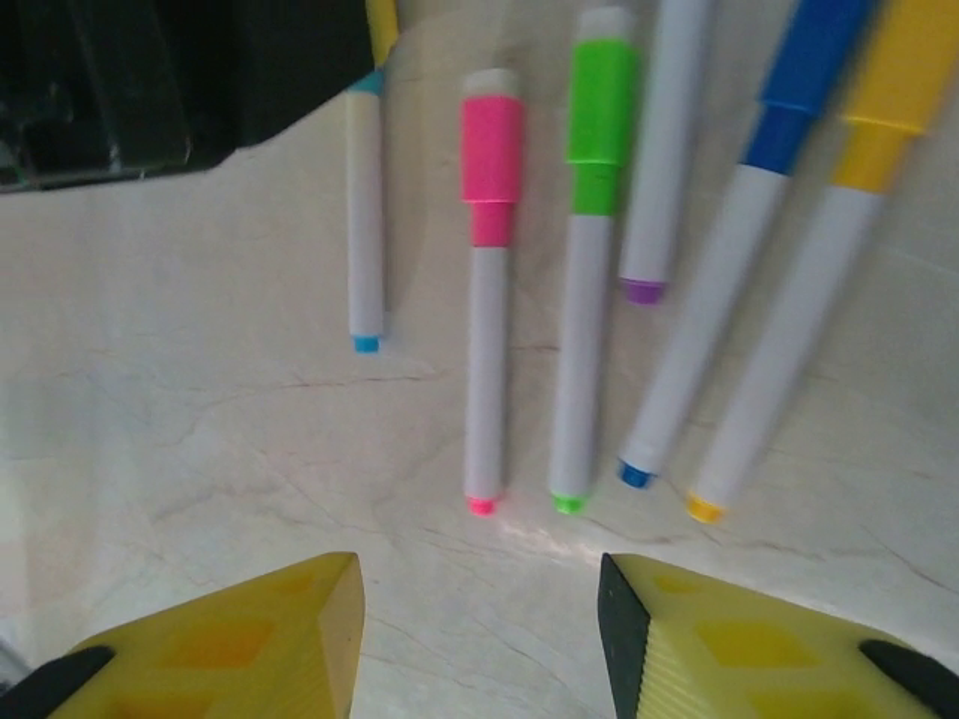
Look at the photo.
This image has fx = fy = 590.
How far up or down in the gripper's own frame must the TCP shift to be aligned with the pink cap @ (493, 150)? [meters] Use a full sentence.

The up/down move of the end effector in its own frame that lines it up with the pink cap @ (493, 150) is 0.056 m up.

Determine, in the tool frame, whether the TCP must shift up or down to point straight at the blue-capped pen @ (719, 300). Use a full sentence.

In the end effector's frame, pointing straight at the blue-capped pen @ (719, 300) requires the gripper to move up.

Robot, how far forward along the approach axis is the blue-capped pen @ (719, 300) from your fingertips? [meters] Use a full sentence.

In the gripper's forward direction, the gap from the tips to the blue-capped pen @ (719, 300) measures 0.045 m.

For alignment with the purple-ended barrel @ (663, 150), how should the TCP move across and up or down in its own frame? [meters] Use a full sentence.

Aligning the claw with the purple-ended barrel @ (663, 150) in the gripper's frame takes 0.037 m to the right and 0.058 m up.

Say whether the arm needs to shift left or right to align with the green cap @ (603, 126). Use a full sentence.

Relative to the end effector, the green cap @ (603, 126) falls on the right.

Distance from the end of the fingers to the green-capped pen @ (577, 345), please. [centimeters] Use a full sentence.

The green-capped pen @ (577, 345) lies roughly 6.6 cm from the fingertips.

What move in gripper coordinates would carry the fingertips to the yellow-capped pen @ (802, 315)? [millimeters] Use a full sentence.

In gripper coordinates, the offset from the fingertips to the yellow-capped pen @ (802, 315) is 61 mm to the right, 31 mm up and 36 mm forward.

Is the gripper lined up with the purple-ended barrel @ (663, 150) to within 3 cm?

no

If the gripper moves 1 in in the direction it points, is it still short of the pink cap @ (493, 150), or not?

yes

